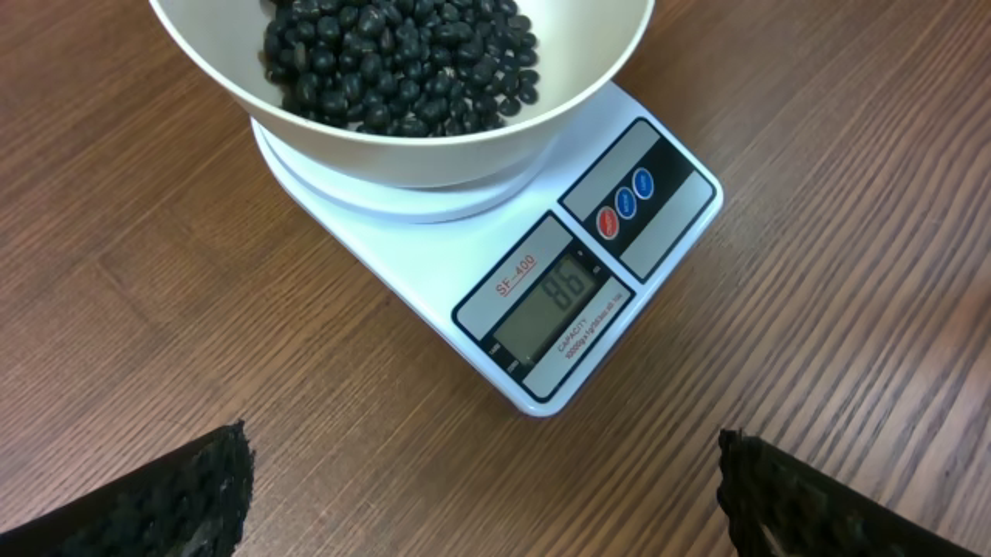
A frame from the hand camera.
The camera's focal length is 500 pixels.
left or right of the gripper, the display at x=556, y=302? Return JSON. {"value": "right"}
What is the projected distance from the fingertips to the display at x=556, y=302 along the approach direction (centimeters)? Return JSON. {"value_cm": 12.5}
